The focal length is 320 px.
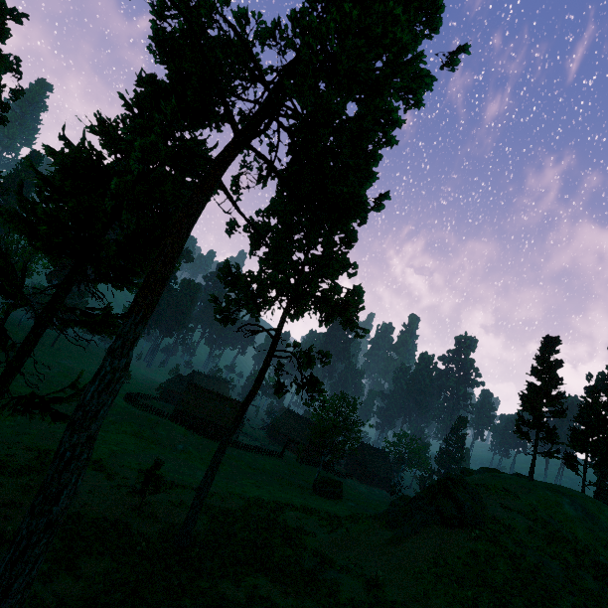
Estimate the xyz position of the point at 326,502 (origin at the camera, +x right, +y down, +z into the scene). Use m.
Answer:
(2.74, 24.22, 38.79)

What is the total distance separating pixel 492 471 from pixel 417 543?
21124 mm

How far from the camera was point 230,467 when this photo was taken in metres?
45.1

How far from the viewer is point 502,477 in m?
33.1

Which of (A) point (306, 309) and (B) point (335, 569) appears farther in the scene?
(B) point (335, 569)

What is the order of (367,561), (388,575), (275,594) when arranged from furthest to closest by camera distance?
(367,561) → (388,575) → (275,594)

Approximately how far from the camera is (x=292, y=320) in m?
20.0

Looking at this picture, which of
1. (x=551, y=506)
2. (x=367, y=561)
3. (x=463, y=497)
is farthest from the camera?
(x=551, y=506)

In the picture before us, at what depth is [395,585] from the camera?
18.7 m

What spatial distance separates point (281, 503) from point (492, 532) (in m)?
19.8

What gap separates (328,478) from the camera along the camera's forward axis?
141 feet

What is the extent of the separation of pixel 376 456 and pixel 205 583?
68.8 meters

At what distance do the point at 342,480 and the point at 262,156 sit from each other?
226 ft

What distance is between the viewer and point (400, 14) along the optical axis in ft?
42.6

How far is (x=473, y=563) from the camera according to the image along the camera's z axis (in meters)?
19.1

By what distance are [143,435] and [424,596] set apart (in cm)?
3729

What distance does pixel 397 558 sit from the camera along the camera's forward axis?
21227 millimetres

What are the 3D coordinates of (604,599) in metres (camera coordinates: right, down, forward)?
(16.23, 15.96, 17.03)

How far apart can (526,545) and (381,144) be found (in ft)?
83.6

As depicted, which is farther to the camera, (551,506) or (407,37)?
(551,506)

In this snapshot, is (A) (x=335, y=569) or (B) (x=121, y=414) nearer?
(A) (x=335, y=569)

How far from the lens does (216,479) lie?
37886mm

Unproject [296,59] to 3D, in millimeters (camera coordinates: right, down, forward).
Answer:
(-394, -13018, 16929)
